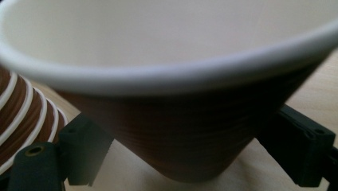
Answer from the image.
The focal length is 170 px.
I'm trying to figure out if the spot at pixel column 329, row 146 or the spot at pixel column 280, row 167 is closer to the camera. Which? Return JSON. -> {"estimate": "spot at pixel column 329, row 146"}
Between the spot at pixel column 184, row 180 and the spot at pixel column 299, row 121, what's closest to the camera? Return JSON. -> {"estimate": "spot at pixel column 299, row 121"}
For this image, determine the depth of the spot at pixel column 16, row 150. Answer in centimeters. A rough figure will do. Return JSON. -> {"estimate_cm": 11}
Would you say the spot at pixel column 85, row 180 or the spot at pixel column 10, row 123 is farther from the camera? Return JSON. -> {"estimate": "spot at pixel column 10, row 123"}
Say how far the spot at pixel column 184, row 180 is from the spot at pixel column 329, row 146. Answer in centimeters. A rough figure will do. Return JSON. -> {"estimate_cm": 8}
